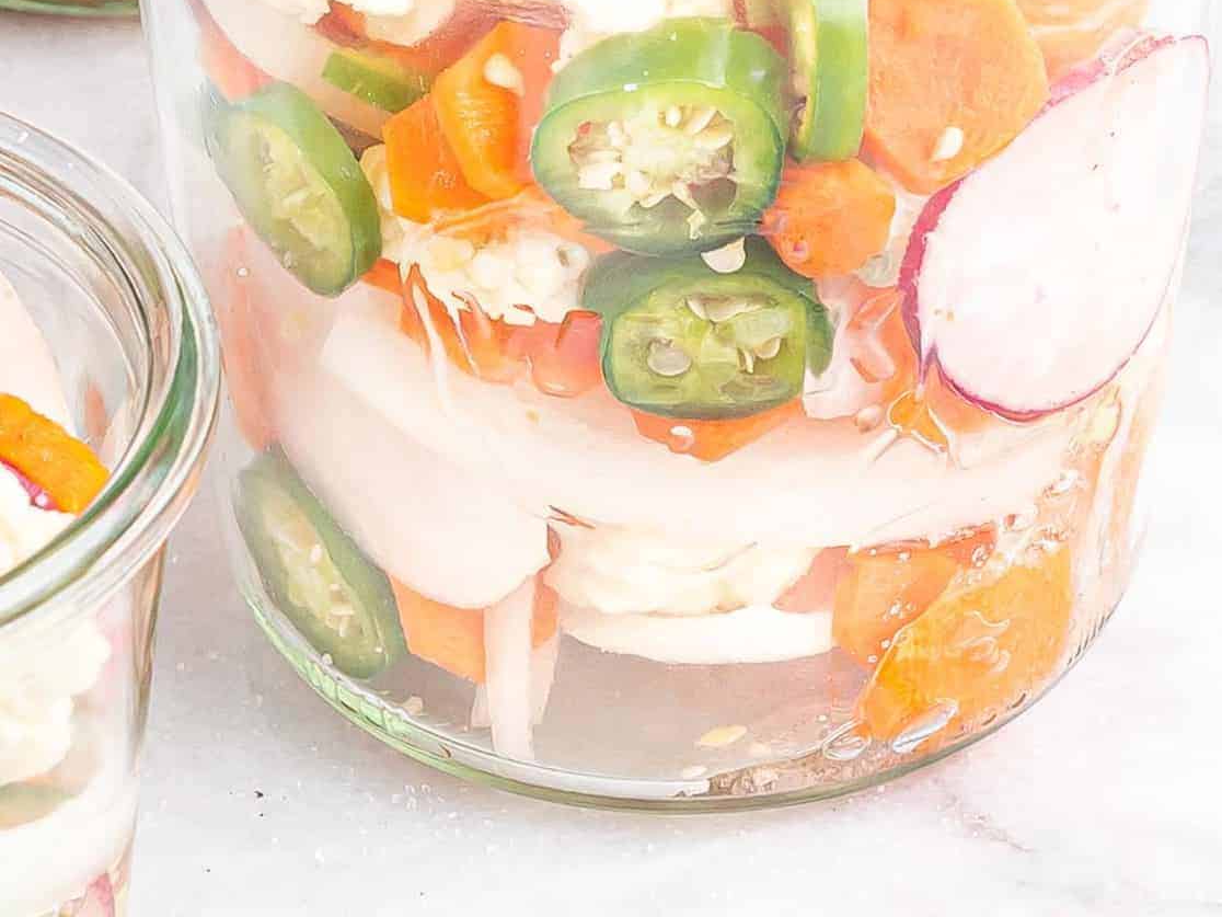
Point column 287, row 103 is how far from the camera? Approximately 41.2 cm.
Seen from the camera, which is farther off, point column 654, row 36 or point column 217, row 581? Point column 217, row 581 is more distant.
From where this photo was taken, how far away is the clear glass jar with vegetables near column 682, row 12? Approximately 39.1 cm.
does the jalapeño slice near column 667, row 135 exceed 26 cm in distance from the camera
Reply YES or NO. YES
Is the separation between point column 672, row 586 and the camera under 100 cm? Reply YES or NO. YES
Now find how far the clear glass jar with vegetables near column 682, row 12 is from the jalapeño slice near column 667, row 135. roughly 1.0 cm
